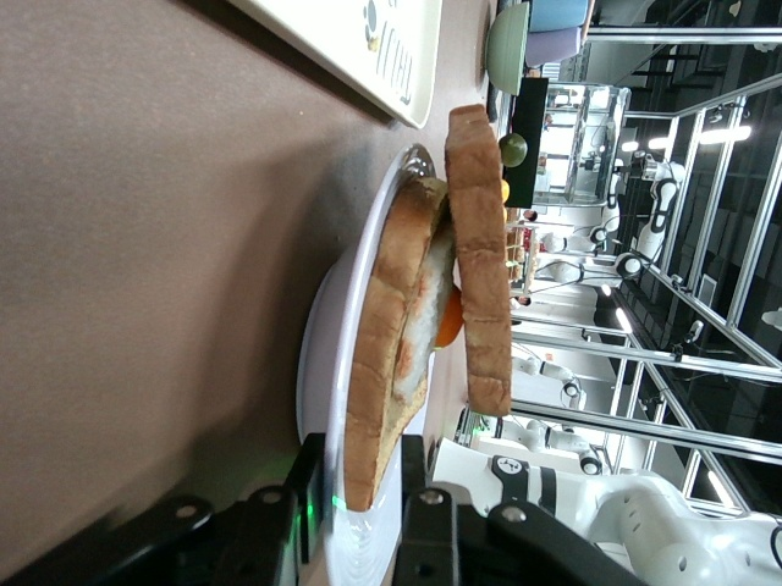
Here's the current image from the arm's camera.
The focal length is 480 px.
Tell me how long the slice seen at (473, 165) is, end to end. (Unit: millimeters) roughly 120 mm
Could you tell me the width of the slice seen at (473, 165)? (Unit: millimeters) roughly 16 mm
What's the distance to the slice seen at (473, 165) from the camera position? (Unit: millimeters) roughly 162 mm
Find the depth of the pale round plate seen at (359, 540). (Unit: millimeters) roughly 210 mm
